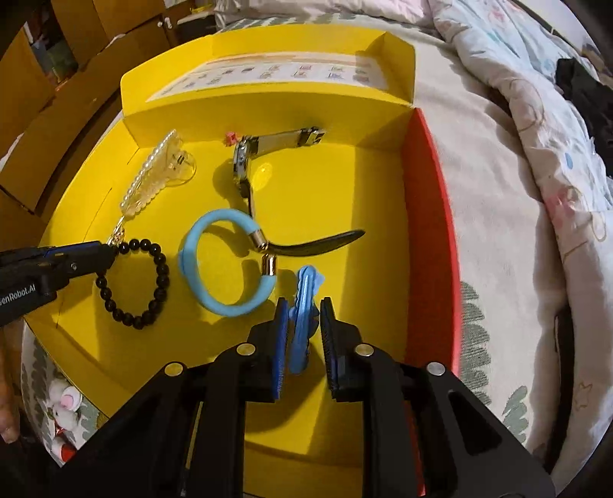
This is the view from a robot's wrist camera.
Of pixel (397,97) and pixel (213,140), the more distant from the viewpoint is pixel (213,140).
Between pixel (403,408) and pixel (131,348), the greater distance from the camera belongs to pixel (131,348).
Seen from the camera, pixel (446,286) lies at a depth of 9.3 cm.
